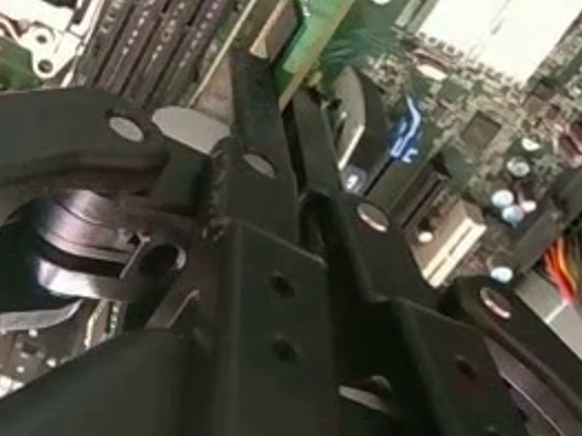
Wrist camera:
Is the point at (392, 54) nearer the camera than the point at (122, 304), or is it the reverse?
the point at (122, 304)
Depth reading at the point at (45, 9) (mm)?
around 297 mm
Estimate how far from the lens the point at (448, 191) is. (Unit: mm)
around 349 mm
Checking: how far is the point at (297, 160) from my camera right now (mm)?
around 145 mm
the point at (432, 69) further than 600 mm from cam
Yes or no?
no
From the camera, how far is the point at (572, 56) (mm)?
around 319 mm
